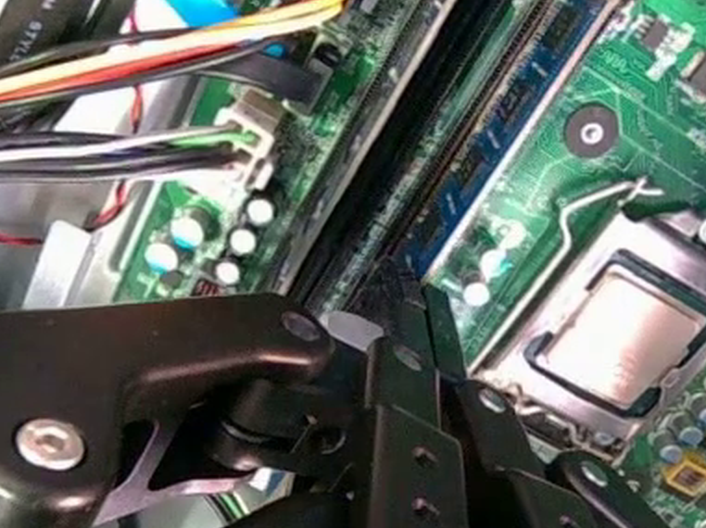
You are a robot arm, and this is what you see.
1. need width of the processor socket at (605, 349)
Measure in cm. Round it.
6 cm
